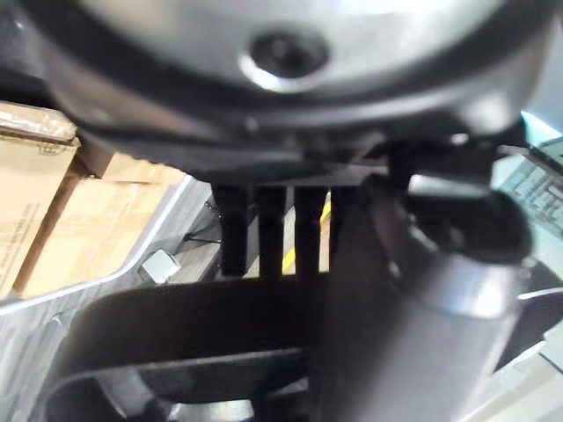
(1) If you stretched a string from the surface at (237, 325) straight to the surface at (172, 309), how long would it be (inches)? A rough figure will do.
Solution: 1
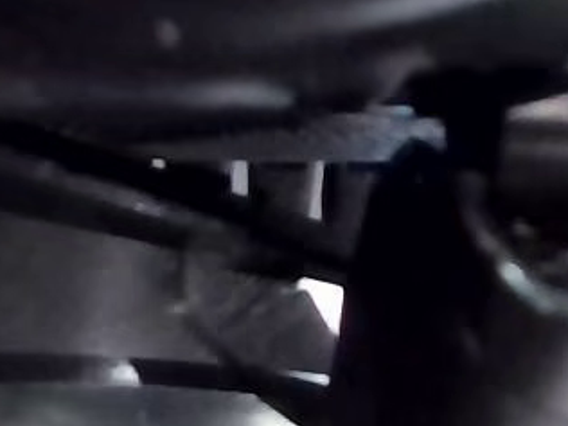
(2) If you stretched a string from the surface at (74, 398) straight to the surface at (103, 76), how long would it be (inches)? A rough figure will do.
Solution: 3
